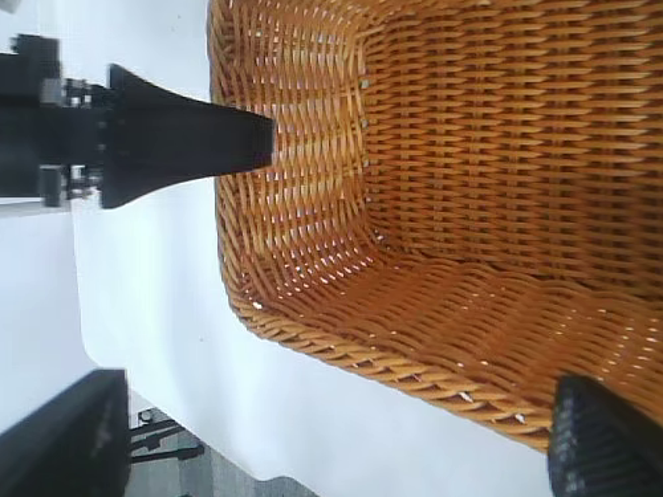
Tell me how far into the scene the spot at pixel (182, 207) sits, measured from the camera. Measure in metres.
0.561 m.

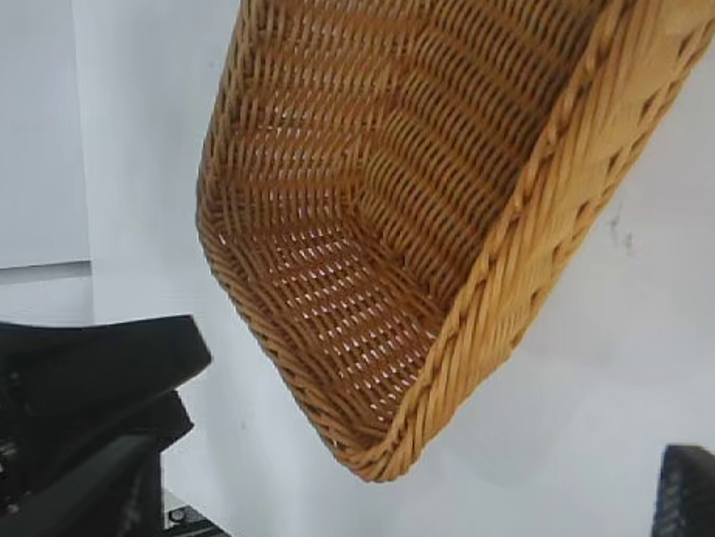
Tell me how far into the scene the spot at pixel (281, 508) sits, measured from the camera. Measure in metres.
0.531 m.

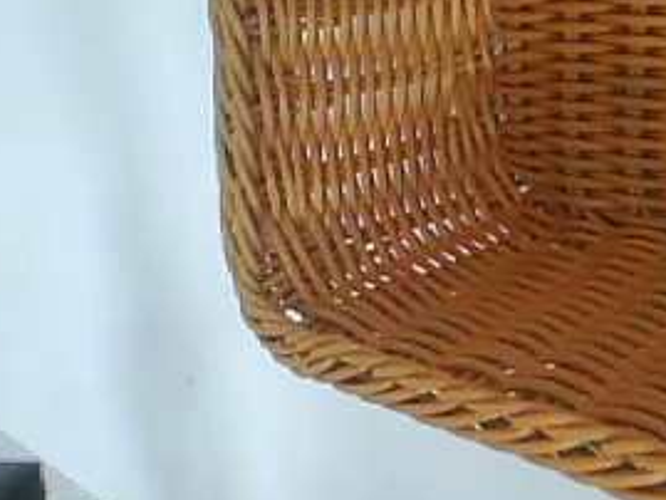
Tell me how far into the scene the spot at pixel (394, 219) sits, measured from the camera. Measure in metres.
0.363 m.

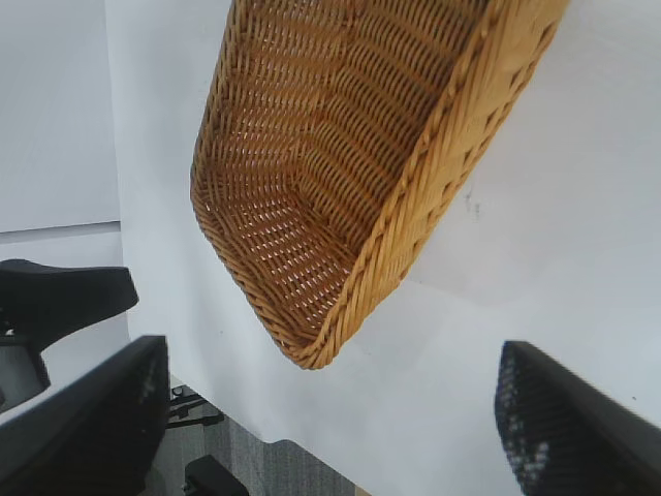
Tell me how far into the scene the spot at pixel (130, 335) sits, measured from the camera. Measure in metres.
0.789 m.

